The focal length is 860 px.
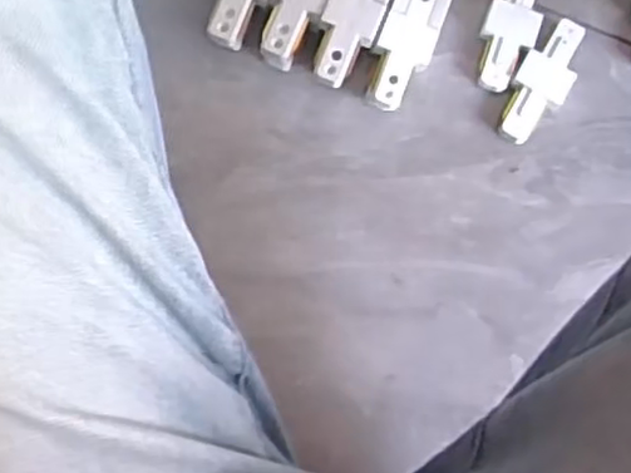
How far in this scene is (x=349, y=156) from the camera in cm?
55.4

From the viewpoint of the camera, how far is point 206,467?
0.33 meters

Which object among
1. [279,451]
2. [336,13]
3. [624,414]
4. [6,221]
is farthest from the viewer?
[336,13]

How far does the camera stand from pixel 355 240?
21.52 inches

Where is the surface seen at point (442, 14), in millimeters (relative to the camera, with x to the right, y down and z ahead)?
(81, -142, 541)

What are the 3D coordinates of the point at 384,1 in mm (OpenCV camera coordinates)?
(43, -146, 528)

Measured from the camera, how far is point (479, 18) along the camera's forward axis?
58.1 cm

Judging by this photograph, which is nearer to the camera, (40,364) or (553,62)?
(40,364)

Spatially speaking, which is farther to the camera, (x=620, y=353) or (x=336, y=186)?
(x=336, y=186)

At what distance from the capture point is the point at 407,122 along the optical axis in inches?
22.15

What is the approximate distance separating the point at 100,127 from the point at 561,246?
0.37 metres

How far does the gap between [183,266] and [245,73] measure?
270 mm

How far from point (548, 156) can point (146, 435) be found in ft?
1.20

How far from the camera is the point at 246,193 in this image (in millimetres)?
553

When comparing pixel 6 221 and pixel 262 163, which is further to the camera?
pixel 262 163

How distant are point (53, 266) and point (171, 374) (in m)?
0.07

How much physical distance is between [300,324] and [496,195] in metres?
0.15

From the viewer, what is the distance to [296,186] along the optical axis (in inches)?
21.67

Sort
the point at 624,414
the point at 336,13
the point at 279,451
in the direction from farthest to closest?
the point at 336,13
the point at 279,451
the point at 624,414

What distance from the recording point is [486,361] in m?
0.54

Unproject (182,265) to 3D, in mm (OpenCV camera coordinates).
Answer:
(-49, 10, 316)

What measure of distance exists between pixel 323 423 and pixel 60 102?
0.33 meters

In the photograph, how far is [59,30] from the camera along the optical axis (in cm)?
25.1
